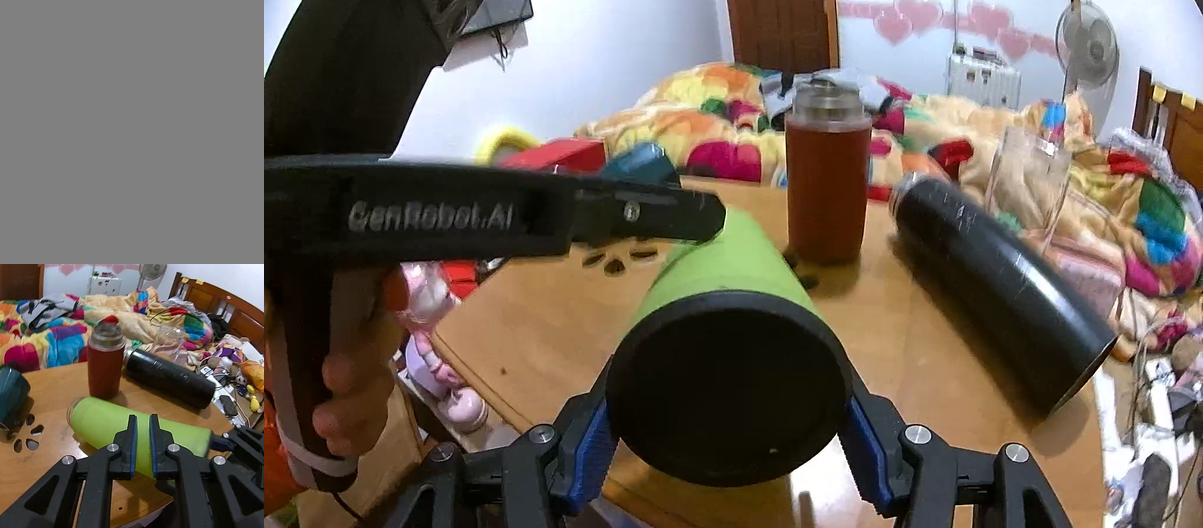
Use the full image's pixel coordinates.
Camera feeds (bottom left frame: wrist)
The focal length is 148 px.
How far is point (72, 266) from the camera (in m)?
1.30
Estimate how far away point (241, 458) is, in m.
0.12
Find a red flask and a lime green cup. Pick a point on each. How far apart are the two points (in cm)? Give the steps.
Red flask: pixel (104, 361), depth ~ 21.0 cm
Lime green cup: pixel (105, 421), depth ~ 14.8 cm
Offset in the image plane ~ 7.3 cm
Depth offset = 21.0 - 14.8 = 6.2 cm
Straight-line distance = sqrt(offset in the image plane**2 + depth offset**2) = sqrt(7.3**2 + 6.2**2) = 9.6 cm
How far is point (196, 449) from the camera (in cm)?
11.2
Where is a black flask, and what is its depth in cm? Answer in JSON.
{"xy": [168, 380], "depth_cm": 28.6}
